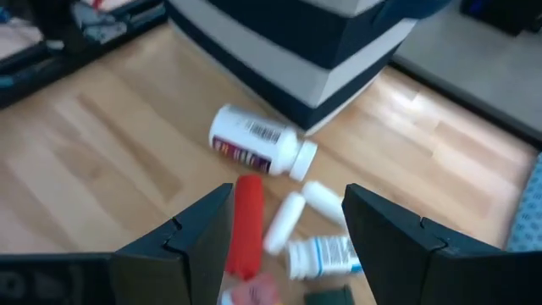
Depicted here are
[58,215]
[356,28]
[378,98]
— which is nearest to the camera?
[356,28]

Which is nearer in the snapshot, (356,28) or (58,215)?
(356,28)

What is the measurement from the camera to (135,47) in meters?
0.508

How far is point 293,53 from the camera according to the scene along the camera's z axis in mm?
298

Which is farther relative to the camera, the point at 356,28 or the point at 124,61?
the point at 124,61

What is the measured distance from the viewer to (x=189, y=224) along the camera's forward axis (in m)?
0.071

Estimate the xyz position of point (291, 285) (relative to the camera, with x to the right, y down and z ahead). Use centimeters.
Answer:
(2.6, 15.6, 32.2)

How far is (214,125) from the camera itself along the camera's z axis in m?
0.349

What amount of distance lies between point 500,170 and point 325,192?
286 millimetres

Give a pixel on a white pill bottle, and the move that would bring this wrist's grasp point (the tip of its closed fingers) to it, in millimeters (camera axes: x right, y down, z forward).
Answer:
[258, 151], offset (-24, -20, 229)

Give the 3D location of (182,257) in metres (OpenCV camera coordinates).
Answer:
(-0.018, 0.021, 0.057)

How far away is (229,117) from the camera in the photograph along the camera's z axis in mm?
348

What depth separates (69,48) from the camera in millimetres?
423

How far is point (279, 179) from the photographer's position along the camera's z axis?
391mm

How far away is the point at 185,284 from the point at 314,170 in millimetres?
352

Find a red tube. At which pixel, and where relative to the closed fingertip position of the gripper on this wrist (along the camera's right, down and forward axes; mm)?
[247,222], offset (-36, 62, 211)

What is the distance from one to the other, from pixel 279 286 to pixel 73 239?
0.253 m

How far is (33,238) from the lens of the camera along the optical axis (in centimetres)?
32.4

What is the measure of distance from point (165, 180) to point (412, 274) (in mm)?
357
